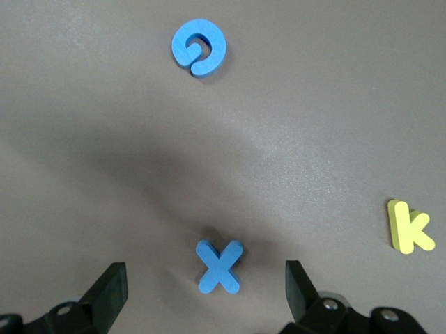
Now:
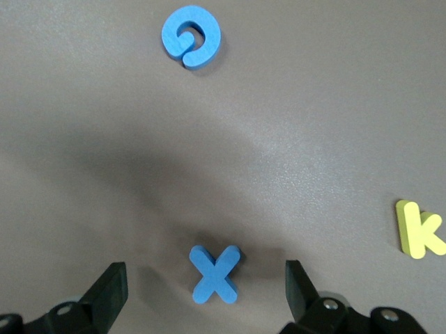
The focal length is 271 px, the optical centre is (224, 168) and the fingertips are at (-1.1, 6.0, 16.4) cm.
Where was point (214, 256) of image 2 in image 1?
[218, 250]
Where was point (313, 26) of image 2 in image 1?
[312, 38]
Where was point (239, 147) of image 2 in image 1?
[242, 149]
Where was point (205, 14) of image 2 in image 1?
[212, 27]
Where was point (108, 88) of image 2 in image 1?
[121, 94]
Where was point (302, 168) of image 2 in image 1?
[300, 169]
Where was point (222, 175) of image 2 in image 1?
[226, 175]
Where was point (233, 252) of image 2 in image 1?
[236, 246]
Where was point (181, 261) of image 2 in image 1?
[188, 255]
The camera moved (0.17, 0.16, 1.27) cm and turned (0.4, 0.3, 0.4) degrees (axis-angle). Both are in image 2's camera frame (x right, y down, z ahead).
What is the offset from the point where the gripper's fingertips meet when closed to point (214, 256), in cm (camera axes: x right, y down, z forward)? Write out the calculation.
Same point in image 1: (218, 250)
Lens distortion: small
Without the rotation = (218, 250) rotated by (-0.4, -0.3, -0.4) degrees = (217, 252)
Shift in y = 252 − 256 = -4 px, too small to triangulate
Depth by eye ≈ 15.8 cm
Right of the camera = (x − centre x) × depth ÷ focal length = (214 − 224) × 15.8 ÷ 271 = -0.6 cm
Down from the camera = (y − centre y) × depth ÷ focal length = (256 − 168) × 15.8 ÷ 271 = 5.1 cm
Offset = (right, down, depth) − fingertips = (-0.6, 5.1, 15.8) − (-1.1, 6.0, 16.4) = (0.5, -0.9, -0.6) cm
Would closing now pinch that exact spot? yes
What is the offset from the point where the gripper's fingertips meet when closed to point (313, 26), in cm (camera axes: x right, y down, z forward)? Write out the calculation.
Same point in image 1: (312, 38)
Lens distortion: small
Without the rotation = (312, 38) rotated by (-0.4, -0.3, -0.4) degrees = (309, 40)
Shift in y = 40 − 26 = 14 px
Pixels from centre = 40 − 168 = -128 px
Depth = (focal length × move down − pixels from centre × move ahead) ÷ shift = (271 × 0.16 − (-128) × 1.27) ÷ 14 = (43.36 − (-162.56)) ÷ 14 = 205.92 ÷ 14 = 14.7 cm
Right of the camera = (x − centre x) × depth ÷ focal length = (313 − 224) × 14.7 ÷ 271 = 4.8 cm
Down from the camera = (y − centre y) × depth ÷ focal length = (26 − 168) × 14.7 ÷ 271 = -7.7 cm
Offset = (right, down, depth) − fingertips = (4.8, -7.7, 14.7) − (-1.1, 6.0, 16.4) = (5.9, -13.7, -1.7) cm
Would closing now pinch that exact spot? no
